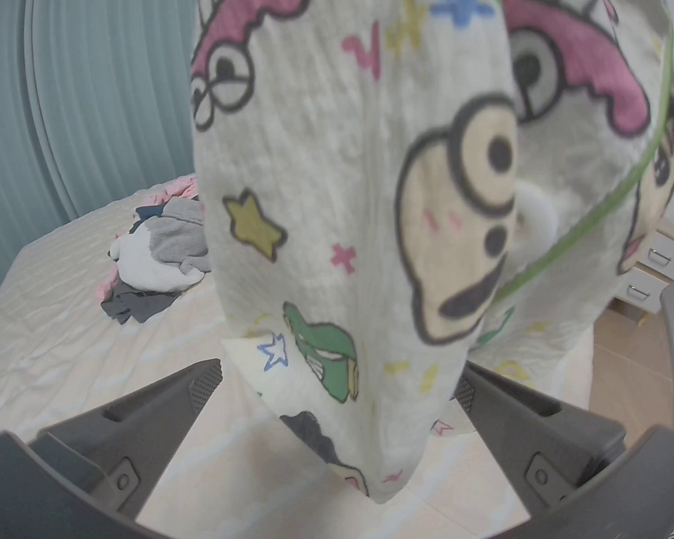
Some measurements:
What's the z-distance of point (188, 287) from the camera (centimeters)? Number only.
35.7
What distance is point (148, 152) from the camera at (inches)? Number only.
36.8
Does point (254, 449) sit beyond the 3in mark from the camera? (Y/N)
Y
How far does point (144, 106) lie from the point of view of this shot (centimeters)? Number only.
79.8
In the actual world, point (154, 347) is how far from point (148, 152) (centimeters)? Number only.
123.1
